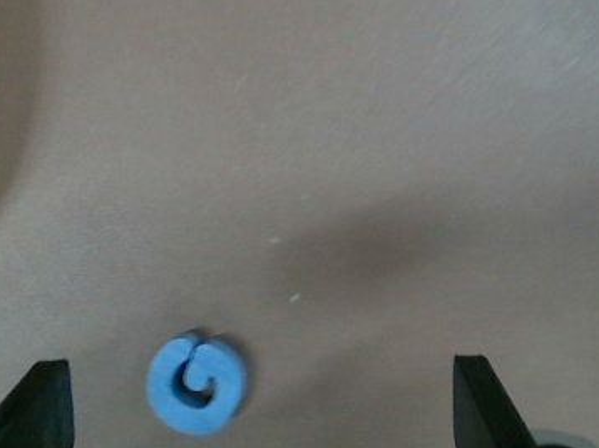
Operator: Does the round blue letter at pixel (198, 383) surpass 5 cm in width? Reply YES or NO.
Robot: NO.
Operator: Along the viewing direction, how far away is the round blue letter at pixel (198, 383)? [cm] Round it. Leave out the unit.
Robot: 21
